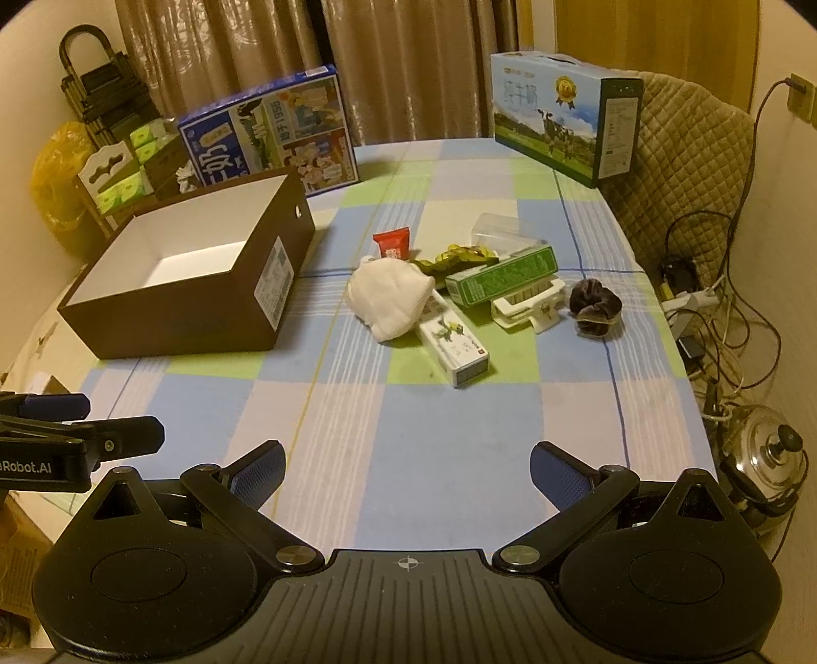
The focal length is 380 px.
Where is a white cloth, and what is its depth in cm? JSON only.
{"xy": [390, 298], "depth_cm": 37.1}
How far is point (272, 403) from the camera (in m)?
0.37
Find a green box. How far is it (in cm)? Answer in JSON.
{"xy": [503, 273], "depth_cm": 37.7}
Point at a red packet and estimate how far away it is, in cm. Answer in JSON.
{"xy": [392, 244], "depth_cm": 46.4}
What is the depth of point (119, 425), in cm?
13.7
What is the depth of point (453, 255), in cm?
42.0
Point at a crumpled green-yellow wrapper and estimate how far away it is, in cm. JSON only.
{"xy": [456, 258], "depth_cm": 41.6}
